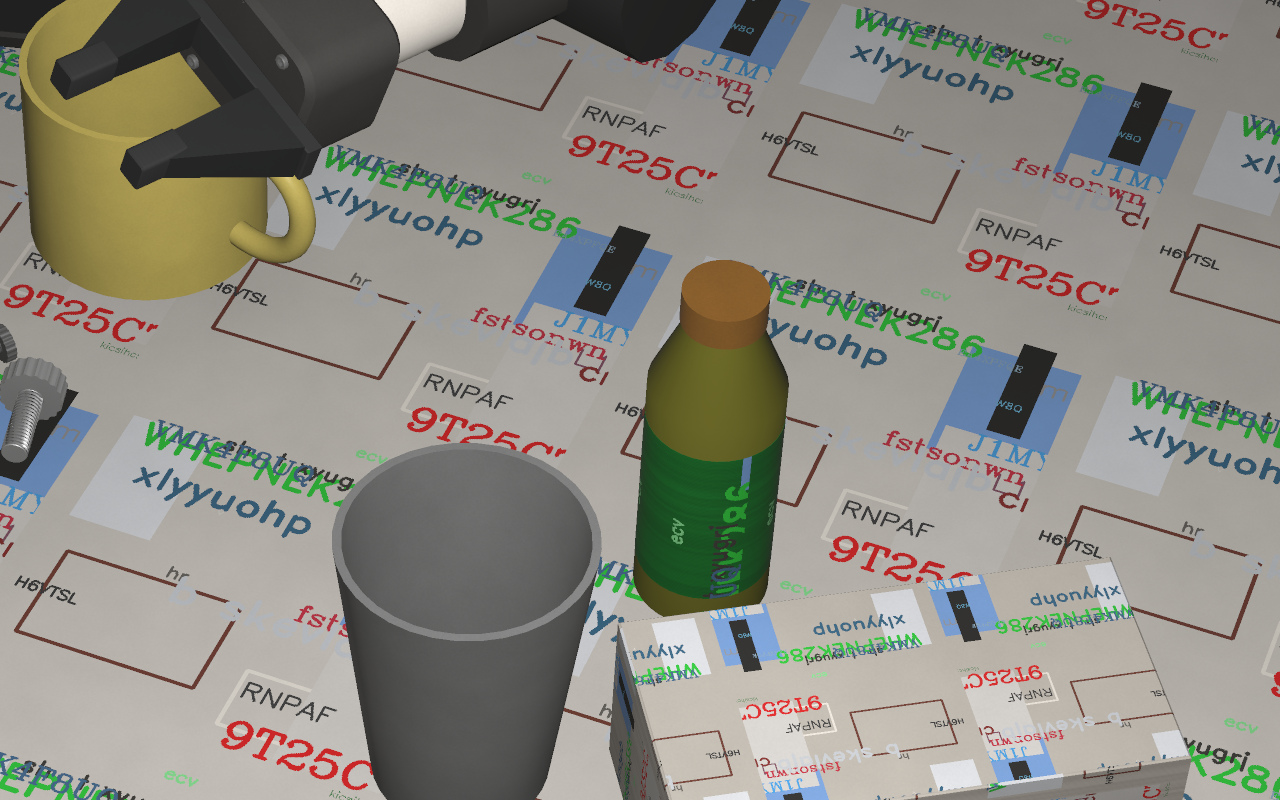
Where along the depth axis is the mug @ <99, 203>, counting from the camera? Answer in a sentence.
The mug @ <99, 203> lies at roughly 1.56 meters from the camera.

How far off is the bolt @ <29, 402> from whoever took this picture? Answer in a sentence.
From where the picture was taken, the bolt @ <29, 402> is about 1.53 meters away.

Which is the more distant of the spot at <360, 302> and the spot at <771, 743>? Answer in a sentence.
Given the spot at <360, 302> and the spot at <771, 743>, the farther one from the lens is the spot at <360, 302>.

How far away from the viewer does the bottle @ <711, 448> sit? Answer in a sentence.
The bottle @ <711, 448> appears at a camera distance of 1.43 meters.

How much distance separates the camera from the spot at <692, 629>? Answer in a sentence.
From where the picture was taken, the spot at <692, 629> is about 1.40 meters away.

In this image, is the spot at <466, 540> over 2.7 meters away from the camera?
no

i need the depth for the cup @ <464, 575>
Answer in a sentence.
The cup @ <464, 575> lies at roughly 1.43 meters from the camera.

The spot at <502, 268> — depth? Answer in a sentence.
The z-distance from the camera to the spot at <502, 268> is 1.62 meters.

